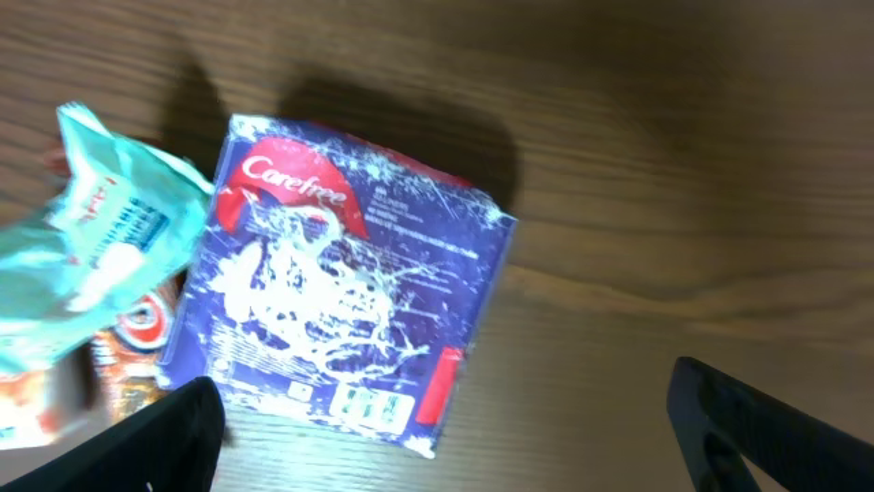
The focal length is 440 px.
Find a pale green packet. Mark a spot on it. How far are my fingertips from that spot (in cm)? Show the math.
Where the fingertips would meet: at (432, 407), depth ~ 9.5 cm
Pale green packet: at (107, 241), depth ~ 17.6 cm
Forward = object depth - fingertip depth = 17.6 - 9.5 = 8.1 cm
Right of the fingertips ~ -13.1 cm
Down from the fingertips ~ -3.6 cm
Total distance = sqrt(forward**2 + right**2 + down**2) = sqrt(8.1**2 + (-13.1)**2 + (-3.6)**2) = 15.8 cm
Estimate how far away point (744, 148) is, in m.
0.246
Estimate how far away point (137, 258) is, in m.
0.182
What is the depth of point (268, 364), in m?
0.179
